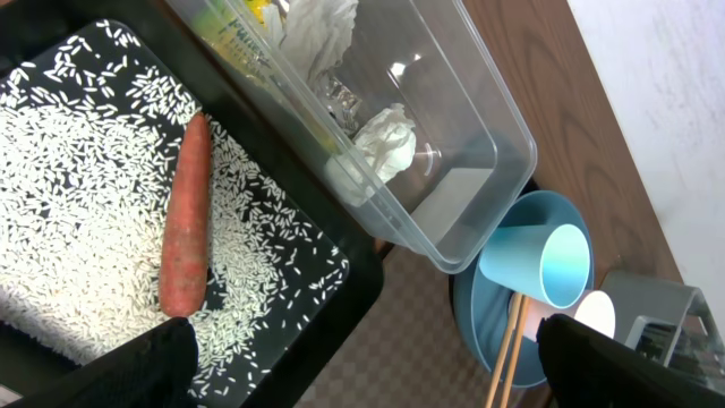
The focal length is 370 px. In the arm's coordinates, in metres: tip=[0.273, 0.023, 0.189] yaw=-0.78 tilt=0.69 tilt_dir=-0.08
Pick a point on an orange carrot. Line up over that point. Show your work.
Orange carrot: at (185, 260)
Going straight down, the gripper lands at: (217, 243)
Error right in the image ~ -0.023 m
Error up in the image ~ -0.006 m
Image right, in the arm's axes = (cos(yaw), sin(yaw)) = (cos(-0.78), sin(-0.78)) = (0.711, -0.703)
Image up, in the arm's axes = (-sin(yaw), cos(yaw)) = (0.703, 0.711)
Move = error right * image right + error up * image up = -0.023 * (0.711, -0.703) + (-0.006) * (0.703, 0.711) = (-0.021, 0.012) m
Target = tip + move = (0.273, 0.023) + (-0.021, 0.012) = (0.252, 0.035) m
Distance to move = sqrt((-0.021)**2 + 0.012**2) = 0.024 m
Already lined up (within 0.02 m)? 0.024 >= 0.02, so no
